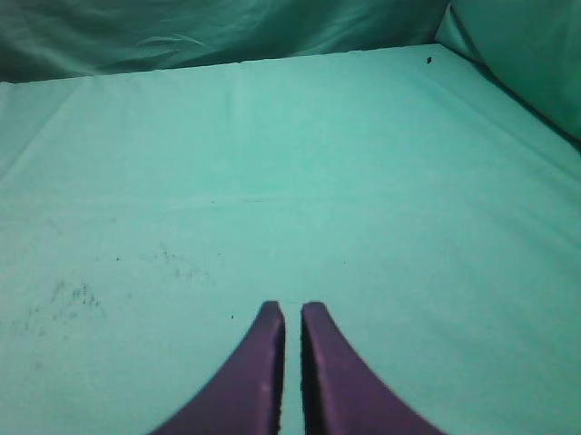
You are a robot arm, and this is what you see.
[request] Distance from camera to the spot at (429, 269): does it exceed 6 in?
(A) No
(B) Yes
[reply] (B)
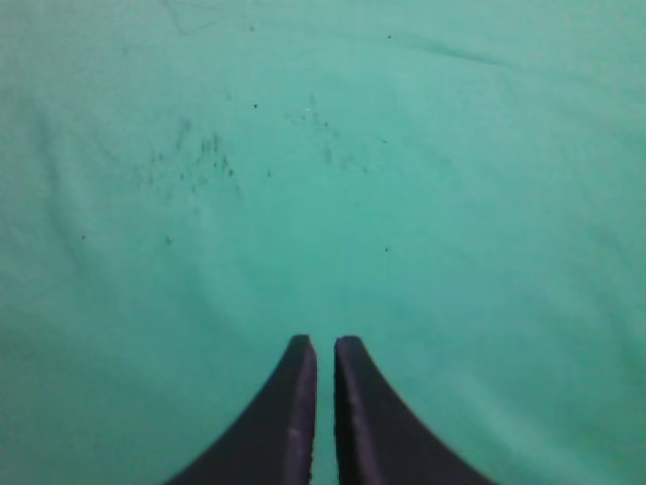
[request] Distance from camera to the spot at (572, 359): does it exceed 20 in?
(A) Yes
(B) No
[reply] (B)
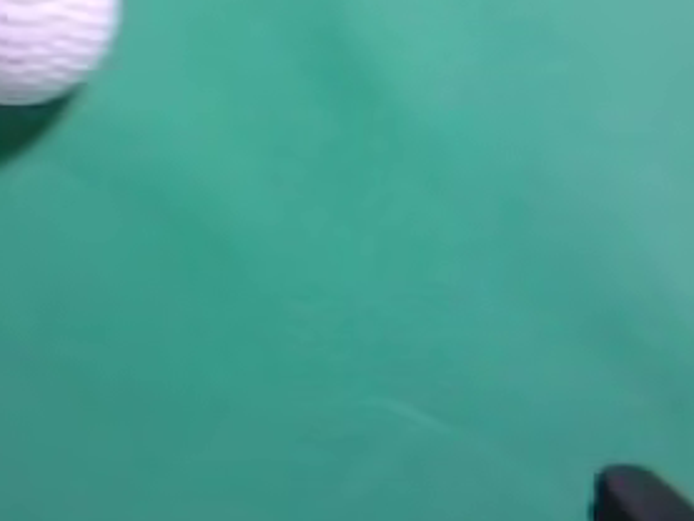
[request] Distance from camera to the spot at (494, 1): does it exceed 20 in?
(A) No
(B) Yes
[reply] (A)
